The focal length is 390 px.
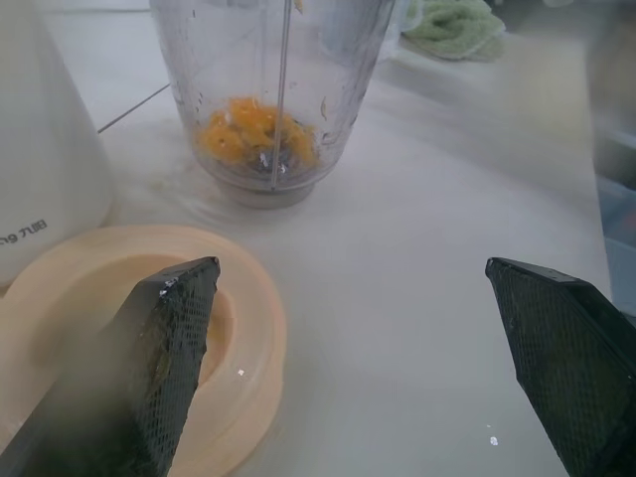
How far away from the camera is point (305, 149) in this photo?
0.224m

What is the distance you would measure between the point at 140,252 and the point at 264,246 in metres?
0.071

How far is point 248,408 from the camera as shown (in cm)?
14.8

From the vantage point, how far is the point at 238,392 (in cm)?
15.1

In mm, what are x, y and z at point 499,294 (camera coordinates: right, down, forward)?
(43, 14, 94)

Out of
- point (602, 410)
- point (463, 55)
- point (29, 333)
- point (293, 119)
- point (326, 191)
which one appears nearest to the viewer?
point (602, 410)

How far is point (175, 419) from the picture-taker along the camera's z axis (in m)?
0.070

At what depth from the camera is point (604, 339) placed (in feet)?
0.201

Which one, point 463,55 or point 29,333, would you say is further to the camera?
point 463,55

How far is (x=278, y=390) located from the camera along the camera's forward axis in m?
0.155

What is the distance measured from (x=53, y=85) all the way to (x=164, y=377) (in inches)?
6.70

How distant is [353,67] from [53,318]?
0.179 meters

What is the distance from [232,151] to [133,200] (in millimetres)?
79

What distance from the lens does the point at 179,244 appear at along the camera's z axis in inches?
7.75

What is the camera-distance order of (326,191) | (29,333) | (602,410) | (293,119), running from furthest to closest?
(326,191), (293,119), (29,333), (602,410)

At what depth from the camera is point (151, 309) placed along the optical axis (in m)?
0.064

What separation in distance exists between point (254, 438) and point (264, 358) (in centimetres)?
3.1

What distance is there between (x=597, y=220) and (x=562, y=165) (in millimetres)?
69

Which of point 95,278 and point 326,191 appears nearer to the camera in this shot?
point 95,278

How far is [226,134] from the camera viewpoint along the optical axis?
0.676 feet

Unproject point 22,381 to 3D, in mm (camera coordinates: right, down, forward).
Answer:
(-107, 52, 141)

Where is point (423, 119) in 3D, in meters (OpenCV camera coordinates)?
(0.097, -0.109, 0.361)

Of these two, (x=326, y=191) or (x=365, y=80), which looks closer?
(x=365, y=80)
